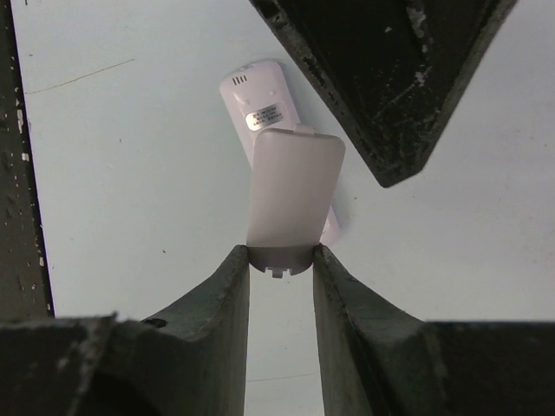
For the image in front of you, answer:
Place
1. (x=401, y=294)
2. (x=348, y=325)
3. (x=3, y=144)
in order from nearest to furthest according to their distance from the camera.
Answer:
(x=348, y=325) < (x=3, y=144) < (x=401, y=294)

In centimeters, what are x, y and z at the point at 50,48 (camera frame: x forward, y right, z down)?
(24.7, -15.0, -10.6)

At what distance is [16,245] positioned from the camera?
0.269 m

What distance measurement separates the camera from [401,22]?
72 mm

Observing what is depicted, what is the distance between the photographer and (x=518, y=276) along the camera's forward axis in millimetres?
334

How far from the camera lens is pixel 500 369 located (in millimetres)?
31

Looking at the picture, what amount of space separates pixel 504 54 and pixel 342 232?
0.190 m

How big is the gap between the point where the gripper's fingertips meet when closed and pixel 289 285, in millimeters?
163

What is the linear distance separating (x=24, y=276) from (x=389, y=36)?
0.302 metres

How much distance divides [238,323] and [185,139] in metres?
0.200

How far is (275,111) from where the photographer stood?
254mm

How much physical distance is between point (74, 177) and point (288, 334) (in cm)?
20.7

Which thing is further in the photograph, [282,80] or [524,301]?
[524,301]

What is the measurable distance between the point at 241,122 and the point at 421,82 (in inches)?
7.37

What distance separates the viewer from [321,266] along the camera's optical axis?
0.119 metres

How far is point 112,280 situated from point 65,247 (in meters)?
0.041

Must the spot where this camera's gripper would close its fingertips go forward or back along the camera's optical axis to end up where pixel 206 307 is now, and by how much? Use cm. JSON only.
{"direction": "back", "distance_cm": 6.6}

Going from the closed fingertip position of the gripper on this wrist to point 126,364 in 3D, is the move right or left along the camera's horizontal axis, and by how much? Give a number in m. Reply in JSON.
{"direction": "left", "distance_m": 0.017}

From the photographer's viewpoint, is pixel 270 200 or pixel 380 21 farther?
pixel 270 200

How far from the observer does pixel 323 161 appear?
0.397ft

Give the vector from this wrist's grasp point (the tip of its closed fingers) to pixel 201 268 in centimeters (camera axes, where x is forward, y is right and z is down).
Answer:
(14.4, -6.2, 2.9)

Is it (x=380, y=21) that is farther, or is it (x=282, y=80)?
(x=282, y=80)

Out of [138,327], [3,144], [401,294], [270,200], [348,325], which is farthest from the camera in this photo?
[401,294]

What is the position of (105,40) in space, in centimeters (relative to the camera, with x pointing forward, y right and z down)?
(25.0, -11.5, -11.2)

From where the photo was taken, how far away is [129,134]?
0.870 feet

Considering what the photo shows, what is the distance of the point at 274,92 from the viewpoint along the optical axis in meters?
0.253

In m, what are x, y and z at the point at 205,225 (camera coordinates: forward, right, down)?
(0.287, -0.055, 0.014)
